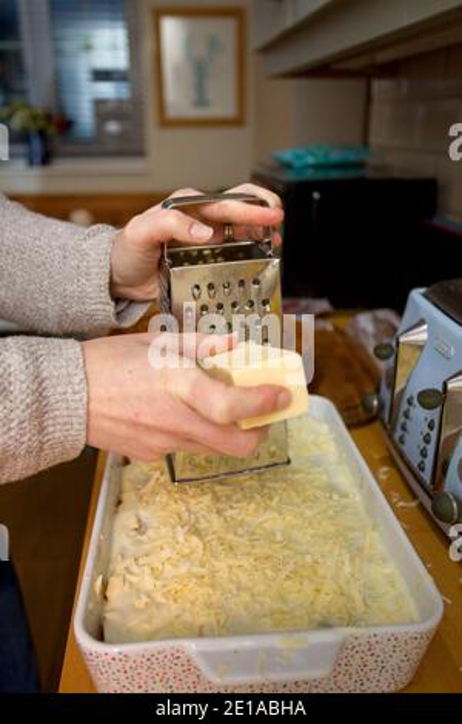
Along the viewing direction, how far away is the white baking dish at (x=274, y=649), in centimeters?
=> 60.6 centimetres, roughly.
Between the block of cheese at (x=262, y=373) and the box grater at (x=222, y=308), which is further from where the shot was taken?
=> The box grater, it's more distant.
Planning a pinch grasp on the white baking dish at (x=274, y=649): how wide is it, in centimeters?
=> Something like 23.5 centimetres.
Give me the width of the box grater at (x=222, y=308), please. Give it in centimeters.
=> Close to 9.2 centimetres.
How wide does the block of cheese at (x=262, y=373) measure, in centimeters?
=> The block of cheese at (x=262, y=373): about 7.2 centimetres.
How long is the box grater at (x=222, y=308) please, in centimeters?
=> I'd put the box grater at (x=222, y=308) at 21.9 centimetres.
